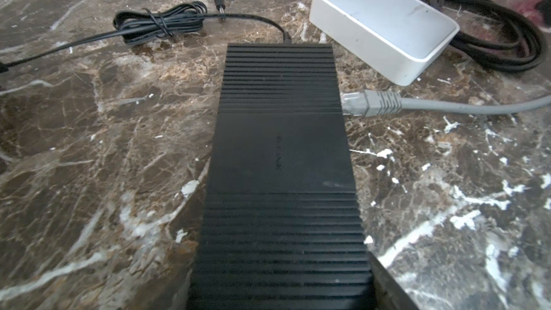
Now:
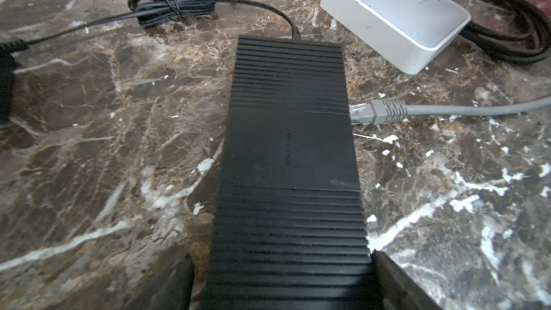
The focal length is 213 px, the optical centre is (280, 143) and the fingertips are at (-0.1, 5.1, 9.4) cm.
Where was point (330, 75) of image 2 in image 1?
[322, 75]
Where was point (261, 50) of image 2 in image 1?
[250, 56]
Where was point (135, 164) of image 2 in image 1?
[114, 189]
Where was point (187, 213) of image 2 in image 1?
[169, 241]
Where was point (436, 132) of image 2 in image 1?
[431, 144]
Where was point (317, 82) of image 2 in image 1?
[308, 83]
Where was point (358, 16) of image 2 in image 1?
[347, 29]
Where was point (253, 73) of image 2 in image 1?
[242, 79]
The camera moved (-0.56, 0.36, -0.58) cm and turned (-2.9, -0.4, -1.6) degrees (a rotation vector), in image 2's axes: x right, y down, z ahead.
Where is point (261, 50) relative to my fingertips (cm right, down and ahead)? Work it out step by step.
Match in image 1: (250, 56)
Lens distortion: small
With the camera's turn undone = (250, 56) rotated by (2.9, 0.4, 1.6) degrees = (254, 42)
Disparity in y = 42 - 50 = -8 px, too small to triangulate
Depth by eye ≈ 12.9 cm
Right of the camera ≈ -1.1 cm
Down from the camera ≈ -5.3 cm
From the fingertips = (right, down, depth) - fingertips = (-1.1, -5.3, 12.9) - (-0.1, 5.1, 9.4) = (-1.0, -10.4, 3.5) cm
Between the fingers? no
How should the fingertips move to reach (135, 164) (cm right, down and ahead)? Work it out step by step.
Match in image 1: (114, 189)
Lens distortion: small
With the camera's turn undone = (114, 189) rotated by (2.9, 0.4, 1.6) degrees = (117, 173)
Disparity in x = 117 - 135 = -18 px
Pixels from centre = 117 - 280 = -163 px
Depth = (focal length × move right - pixels from centre × move ahead) / disparity = (213 × (-0.56) - (-163) × (-0.58)) / (-18) = (-119.28 - 94.54) / (-18) = -213.82 / (-18) = 11.9 cm
Right of the camera = (x - centre x) × depth / focal length = (135 - 280) × 11.9 / 213 = -8.1 cm
Down from the camera = (y - centre y) × depth / focal length = (164 - 143) × 11.9 / 213 = 1.2 cm
From the fingertips = (right, down, depth) - fingertips = (-8.1, 1.2, 11.9) - (-0.1, 5.1, 9.4) = (-8.0, -3.9, 2.5) cm
Between the fingers? no
